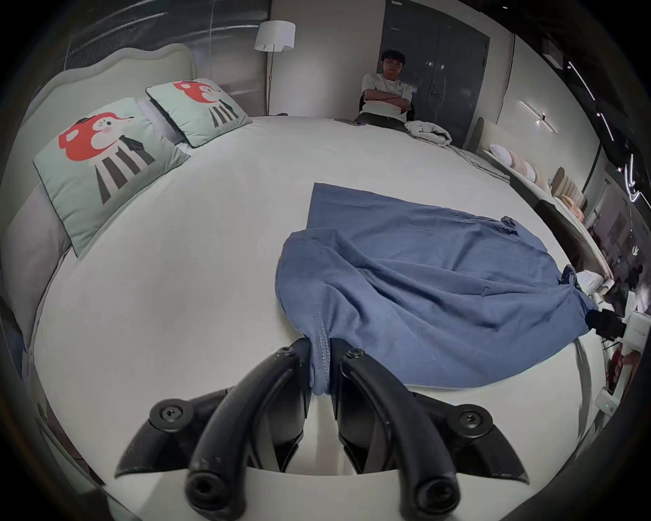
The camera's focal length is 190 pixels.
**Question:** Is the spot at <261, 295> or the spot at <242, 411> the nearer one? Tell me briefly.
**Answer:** The spot at <242, 411> is in front.

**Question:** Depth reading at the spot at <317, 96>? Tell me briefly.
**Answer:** Maybe 1780 millimeters.

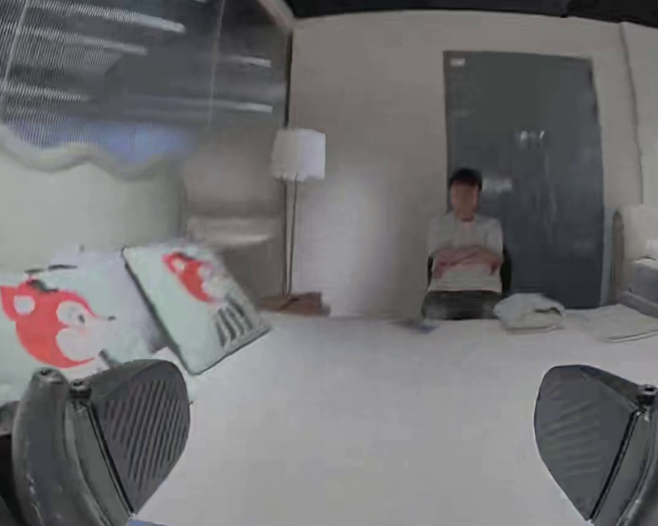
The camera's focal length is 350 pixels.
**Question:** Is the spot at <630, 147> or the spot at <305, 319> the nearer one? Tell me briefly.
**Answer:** The spot at <305, 319> is in front.

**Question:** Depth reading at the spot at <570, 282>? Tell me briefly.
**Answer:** Maybe 2524 millimeters.

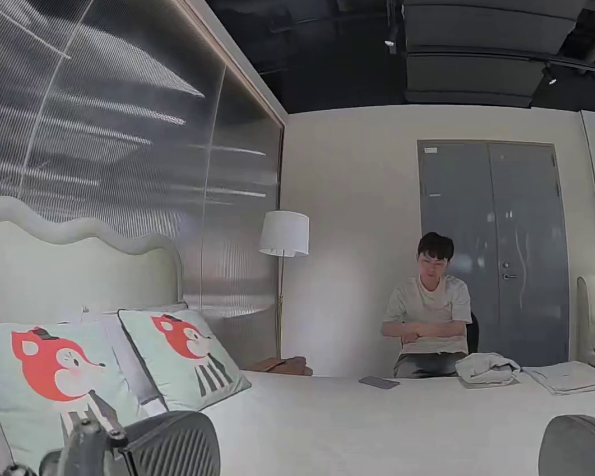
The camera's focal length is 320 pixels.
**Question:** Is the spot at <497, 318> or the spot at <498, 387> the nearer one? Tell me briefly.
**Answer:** The spot at <498, 387> is in front.

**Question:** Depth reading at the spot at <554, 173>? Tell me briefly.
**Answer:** Maybe 2352 millimeters.

